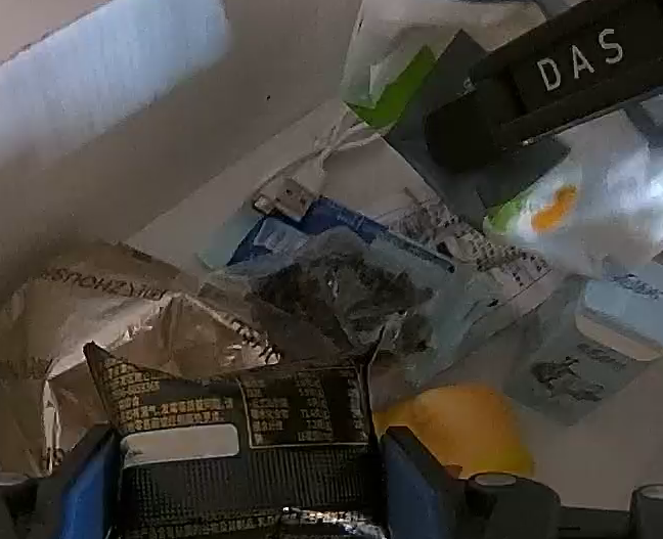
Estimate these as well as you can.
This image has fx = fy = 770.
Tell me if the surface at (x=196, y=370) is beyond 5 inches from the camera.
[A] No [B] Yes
B
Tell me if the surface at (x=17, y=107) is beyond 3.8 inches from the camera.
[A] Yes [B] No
A
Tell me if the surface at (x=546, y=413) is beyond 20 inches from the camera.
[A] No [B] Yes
A
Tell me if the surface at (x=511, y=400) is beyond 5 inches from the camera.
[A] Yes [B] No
A
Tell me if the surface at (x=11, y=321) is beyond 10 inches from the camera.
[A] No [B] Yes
A
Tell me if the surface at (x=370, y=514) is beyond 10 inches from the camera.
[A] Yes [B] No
B
